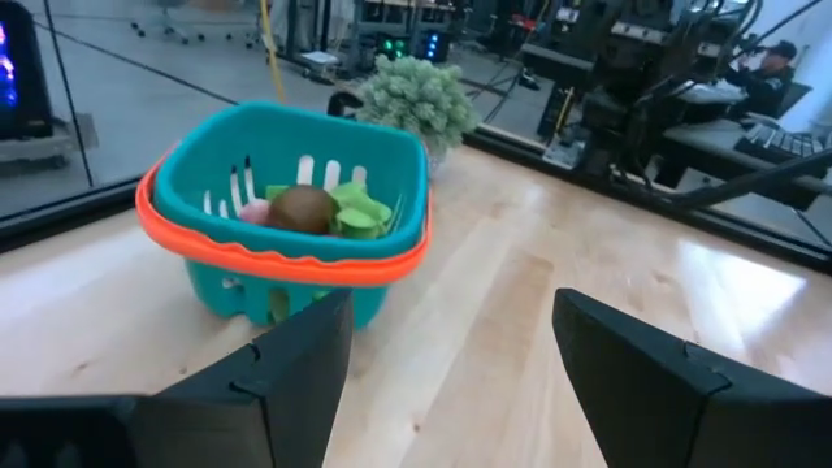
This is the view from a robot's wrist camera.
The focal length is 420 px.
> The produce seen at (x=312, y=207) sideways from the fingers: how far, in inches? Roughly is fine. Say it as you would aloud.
left: four inches
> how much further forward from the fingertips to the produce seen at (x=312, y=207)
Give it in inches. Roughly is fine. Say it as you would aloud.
nine inches
